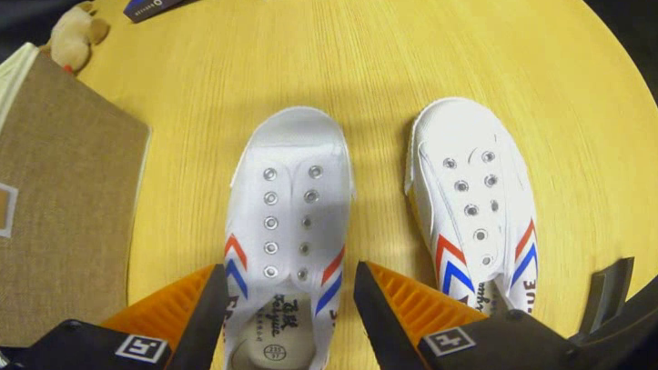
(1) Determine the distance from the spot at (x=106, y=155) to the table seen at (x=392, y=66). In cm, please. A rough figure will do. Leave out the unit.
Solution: 28
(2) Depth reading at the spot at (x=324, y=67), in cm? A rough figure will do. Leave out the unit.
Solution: 27
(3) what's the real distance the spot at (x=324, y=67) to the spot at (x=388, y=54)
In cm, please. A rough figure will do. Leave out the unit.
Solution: 7
